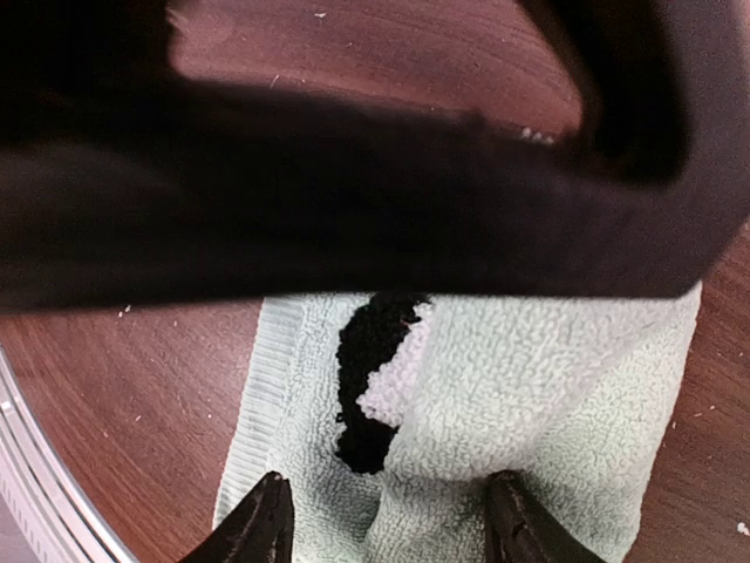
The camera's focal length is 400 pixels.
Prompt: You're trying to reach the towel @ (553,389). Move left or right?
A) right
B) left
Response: A

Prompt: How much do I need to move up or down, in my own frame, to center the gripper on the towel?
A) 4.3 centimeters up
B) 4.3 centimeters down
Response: A

